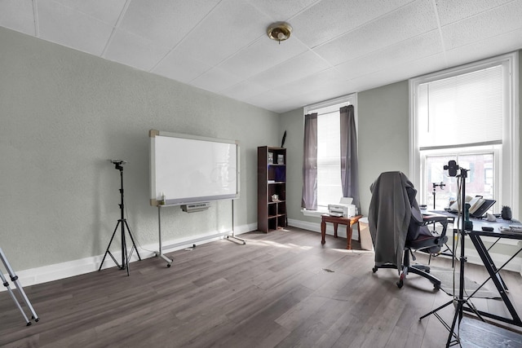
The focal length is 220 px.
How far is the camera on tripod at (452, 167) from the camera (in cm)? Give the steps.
Endpoints: (451, 159), (451, 177)
Actual span ≈ 12.9 cm
Span in the image = 177 - 159 = 18 px
Depth = focal length · actual span / span in the image = 220 · 12.9 / 18 = 157.7 cm
